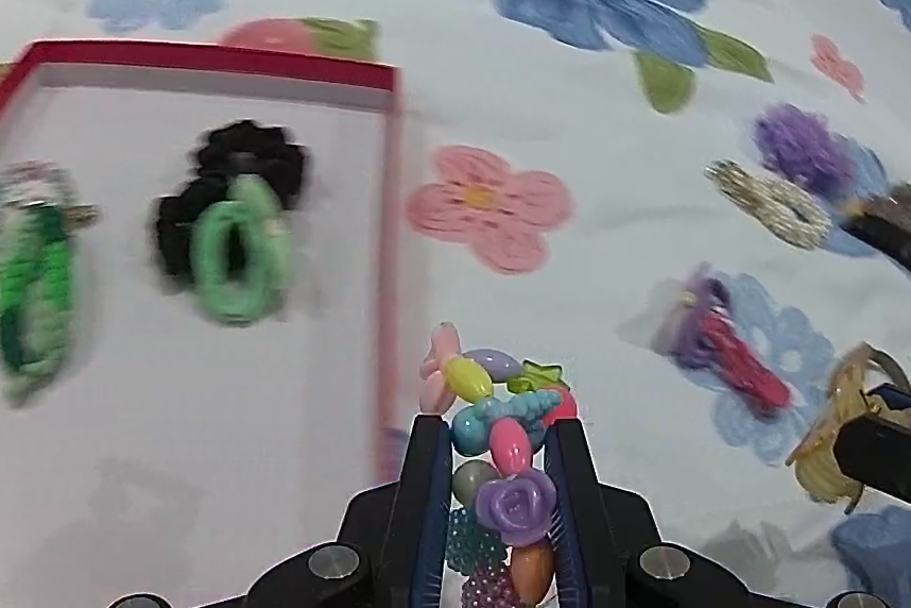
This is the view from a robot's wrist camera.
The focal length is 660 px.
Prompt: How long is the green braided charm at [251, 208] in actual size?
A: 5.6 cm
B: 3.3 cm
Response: A

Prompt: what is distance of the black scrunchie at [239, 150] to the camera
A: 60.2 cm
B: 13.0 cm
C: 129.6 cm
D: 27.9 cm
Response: D

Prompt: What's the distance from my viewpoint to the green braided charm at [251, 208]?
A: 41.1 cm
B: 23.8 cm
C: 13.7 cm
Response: B

